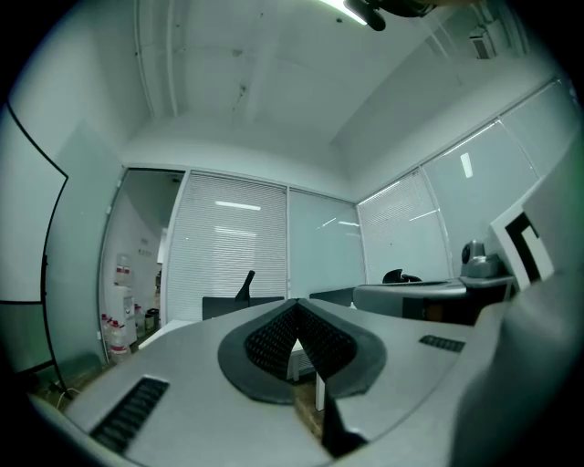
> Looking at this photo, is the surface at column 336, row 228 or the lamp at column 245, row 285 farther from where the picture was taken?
The surface at column 336, row 228
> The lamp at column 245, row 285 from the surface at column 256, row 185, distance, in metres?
1.185 m
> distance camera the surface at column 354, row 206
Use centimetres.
220.1 cm
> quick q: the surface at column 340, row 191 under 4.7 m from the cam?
Yes
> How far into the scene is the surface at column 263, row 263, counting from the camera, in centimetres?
140.5 cm
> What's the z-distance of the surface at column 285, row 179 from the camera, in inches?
70.1 in
